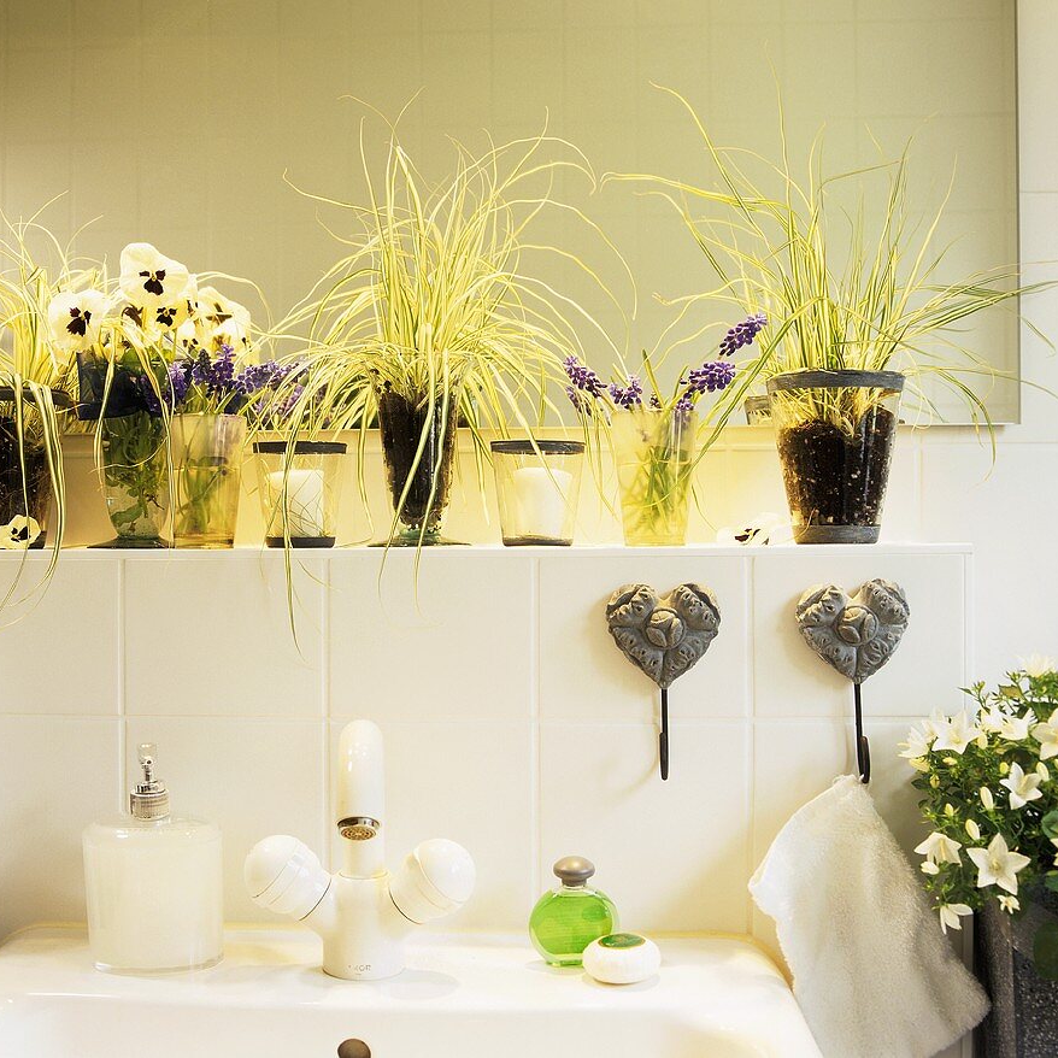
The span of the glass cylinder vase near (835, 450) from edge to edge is 0.1 metres.
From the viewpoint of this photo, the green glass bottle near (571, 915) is 1.2 metres away.
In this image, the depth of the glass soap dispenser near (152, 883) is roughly 1.2 metres.
